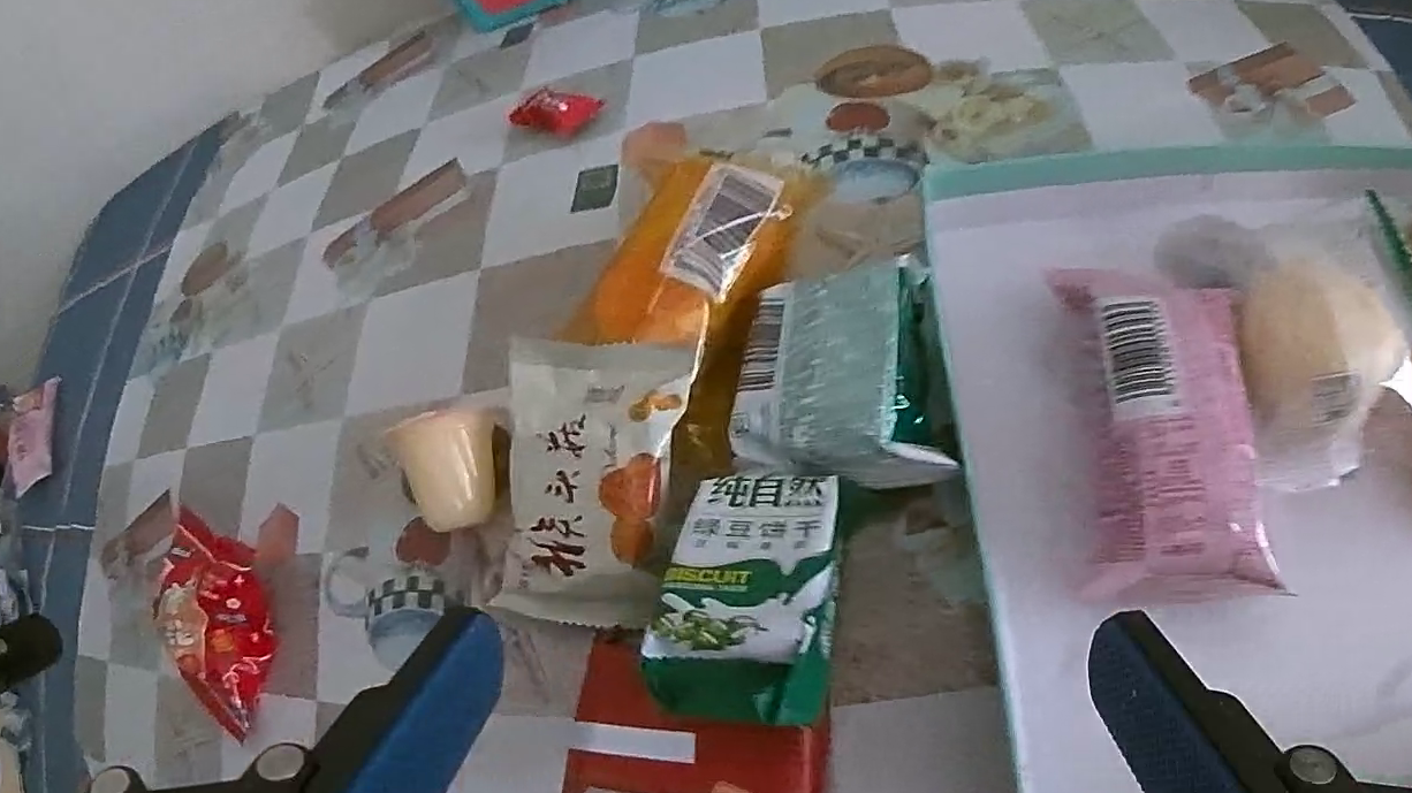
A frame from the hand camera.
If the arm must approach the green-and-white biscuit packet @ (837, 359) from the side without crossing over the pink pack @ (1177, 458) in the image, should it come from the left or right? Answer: left
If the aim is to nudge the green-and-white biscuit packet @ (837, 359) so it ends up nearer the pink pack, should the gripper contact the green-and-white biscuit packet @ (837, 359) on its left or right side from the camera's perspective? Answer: left
